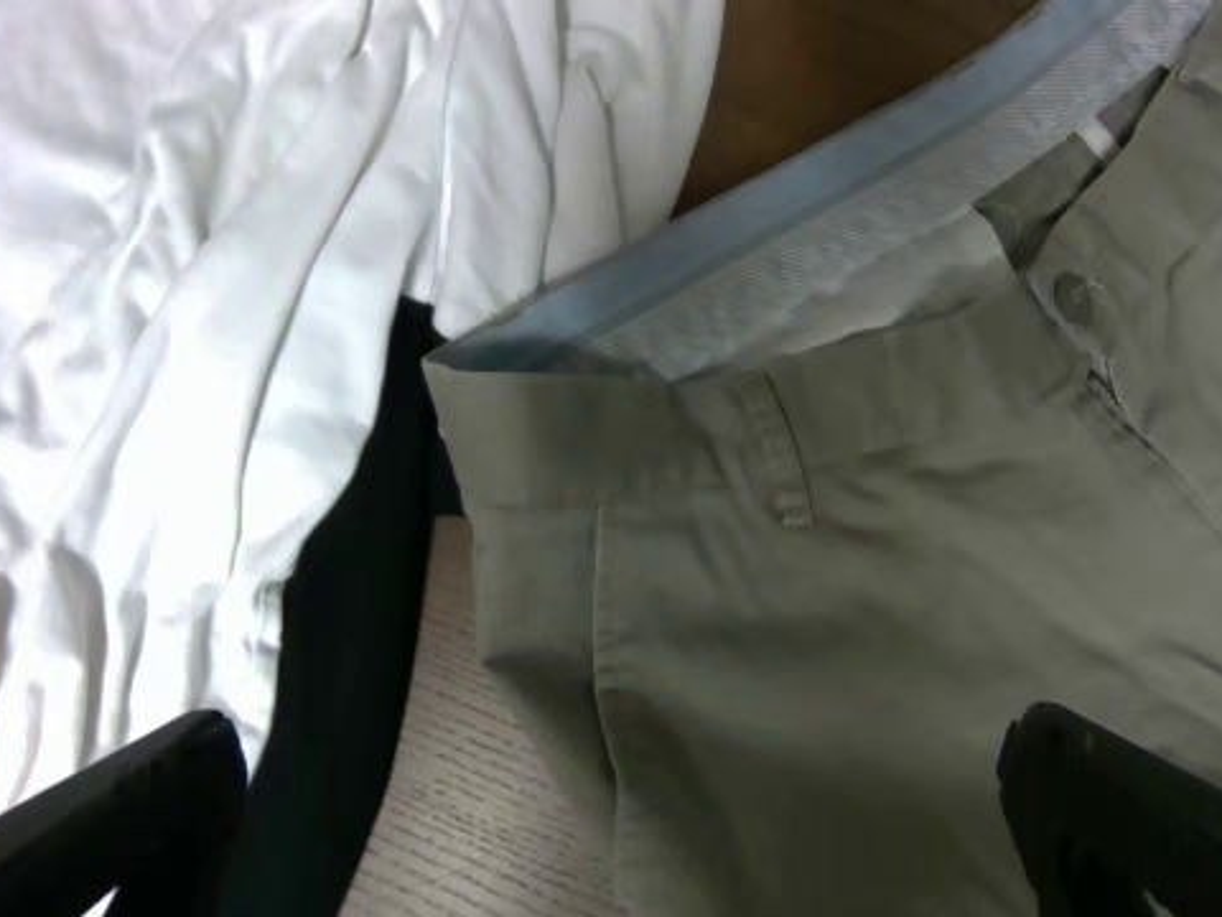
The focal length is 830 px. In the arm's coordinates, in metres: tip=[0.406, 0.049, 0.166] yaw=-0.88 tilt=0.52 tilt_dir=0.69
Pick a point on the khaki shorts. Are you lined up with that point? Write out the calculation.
Khaki shorts: at (1067, 495)
Going straight down, the gripper lands at: (620, 599)
Gap right in the picture ≈ 0.144 m
Gap up in the picture ≈ 0.034 m
Picture right, in the arm's axes = (cos(yaw), sin(yaw)) = (cos(-0.88), sin(-0.88)) = (0.637, -0.771)
Picture up, in the arm's axes = (-sin(yaw), cos(yaw)) = (0.771, 0.637)
Move = gap right × picture right + gap up × picture up = 0.144 × (0.637, -0.771) + 0.034 × (0.771, 0.637) = (0.118, -0.089) m
New position = tip + move = (0.406, 0.049) + (0.118, -0.089) = (0.524, -0.040) m
Distance to move = √(0.118² + (-0.089)²) = 0.148 m
Lined up (within 0.02 m)? 0.148 ≥ 0.02, so no
